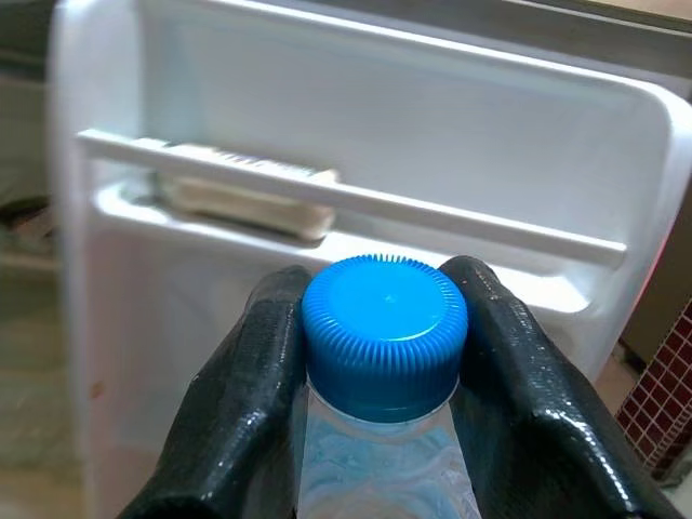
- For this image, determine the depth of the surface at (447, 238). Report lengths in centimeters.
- Around 24.7 cm
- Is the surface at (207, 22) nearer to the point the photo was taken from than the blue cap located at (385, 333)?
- No
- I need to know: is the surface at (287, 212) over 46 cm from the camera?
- No
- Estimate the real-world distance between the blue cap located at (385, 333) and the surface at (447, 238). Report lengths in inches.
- Around 7.3 in
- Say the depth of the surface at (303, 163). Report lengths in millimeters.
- Around 285 mm
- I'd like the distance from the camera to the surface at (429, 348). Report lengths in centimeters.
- Around 6.9 cm
